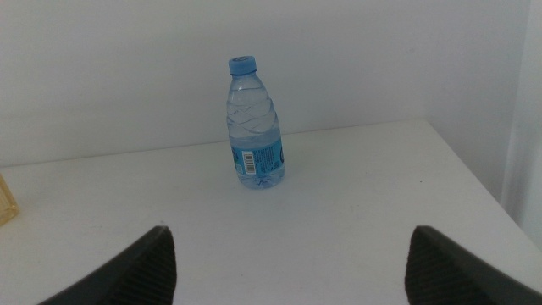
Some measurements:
### Tell me whether the bottle near 252,119 is left or right of the end effector.
left

### If the gripper moves 0.8 meters in the direction it points, is it still short of the bottle near 252,119, or not?
No

